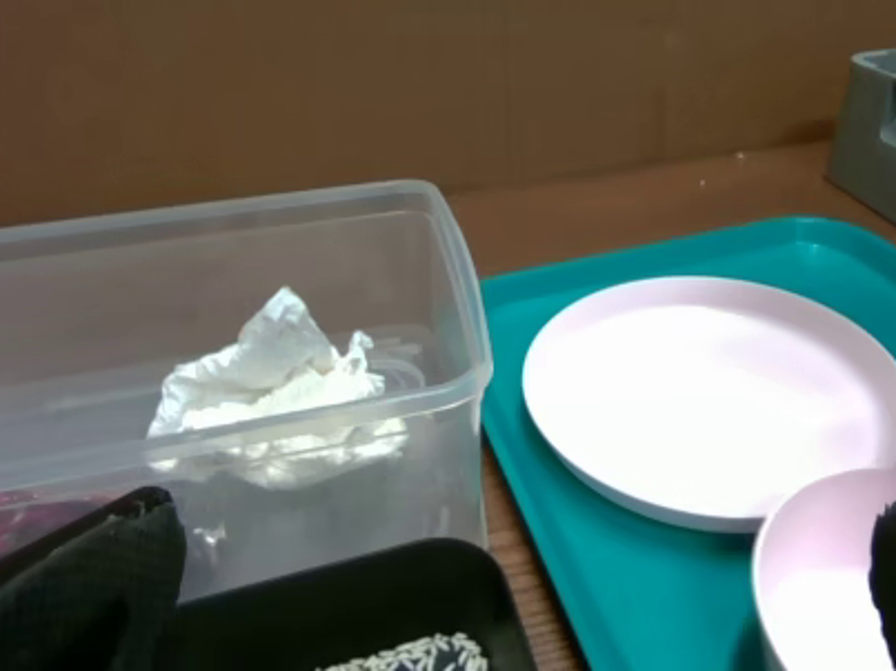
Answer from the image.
The lateral move that lines the hand up with the larger plate at (714, 394) is 9.3cm right.
Measured at the fingertips, my distance to the teal tray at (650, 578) is 20.9cm.
The approach depth from the fingertips to the larger plate at (714, 394) is about 23.3cm.
